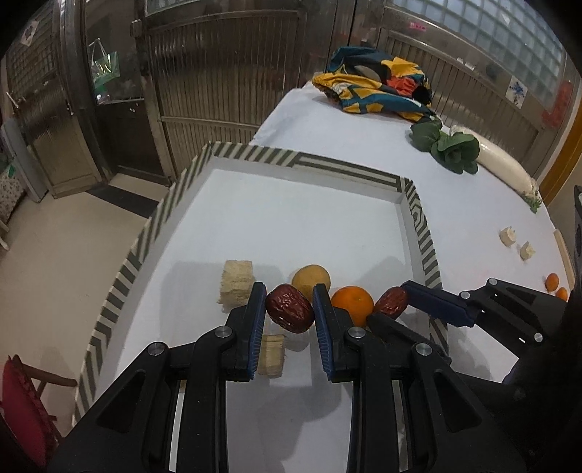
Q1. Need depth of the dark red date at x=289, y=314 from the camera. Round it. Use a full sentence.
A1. By my estimate, the dark red date at x=289, y=314 is 4 inches from the camera.

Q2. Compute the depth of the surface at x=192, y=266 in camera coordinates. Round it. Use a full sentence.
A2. In this image, the depth of the surface at x=192, y=266 is roughly 7 inches.

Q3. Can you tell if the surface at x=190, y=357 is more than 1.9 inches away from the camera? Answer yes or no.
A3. yes

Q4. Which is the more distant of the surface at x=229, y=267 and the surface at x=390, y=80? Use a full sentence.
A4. Of the pair the surface at x=229, y=267 and the surface at x=390, y=80, the one farther out is the surface at x=390, y=80.

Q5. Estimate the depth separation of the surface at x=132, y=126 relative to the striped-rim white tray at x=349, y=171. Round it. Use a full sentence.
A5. Compared with the striped-rim white tray at x=349, y=171, the surface at x=132, y=126 is farther from the lens by 30 inches.

